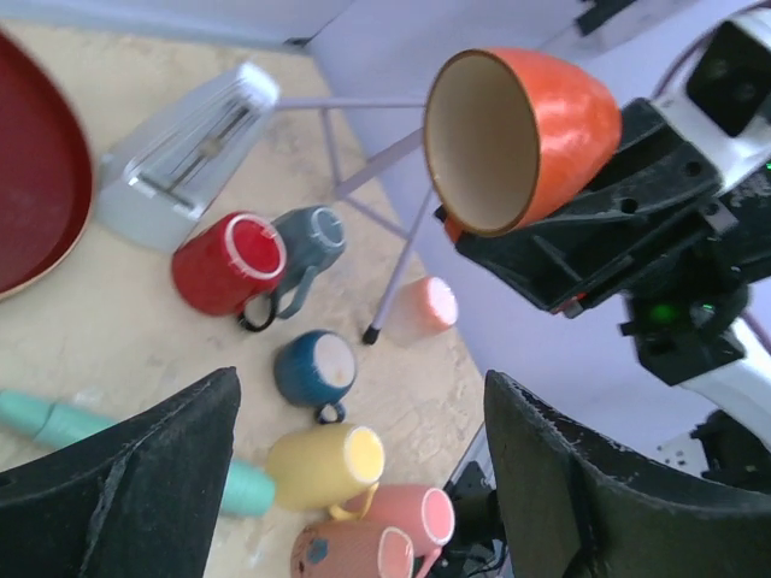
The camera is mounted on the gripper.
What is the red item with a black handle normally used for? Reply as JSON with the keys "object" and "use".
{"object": "mug", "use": "drinking hot drinks such as coffee or tea"}
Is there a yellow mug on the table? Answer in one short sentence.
Yes, there is a yellow mug on the table.
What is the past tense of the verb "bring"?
Brought
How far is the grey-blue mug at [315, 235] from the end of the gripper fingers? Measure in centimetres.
The fingertips are 41.4 centimetres from the grey-blue mug at [315, 235].
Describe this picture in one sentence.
A wrist camera looks down past two black gripper fingers at a light tabletop scattered with colourful items, while another robot arm at the upper right holds an orange cup.
